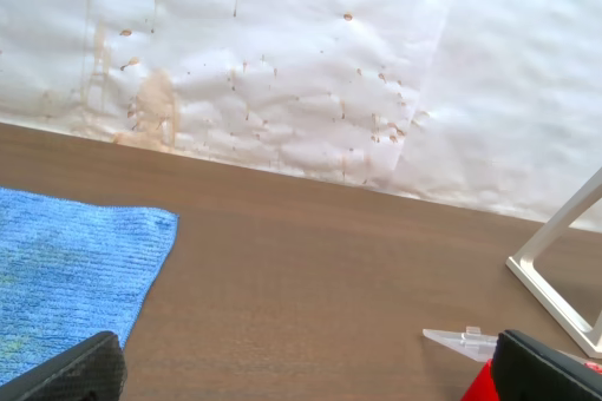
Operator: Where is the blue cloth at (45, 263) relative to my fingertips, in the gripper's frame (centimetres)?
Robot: left 23.1 cm, down 11.0 cm, forward 18.8 cm
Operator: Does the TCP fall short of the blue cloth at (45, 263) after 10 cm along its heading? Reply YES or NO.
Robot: YES
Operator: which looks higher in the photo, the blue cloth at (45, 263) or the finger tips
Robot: the blue cloth at (45, 263)
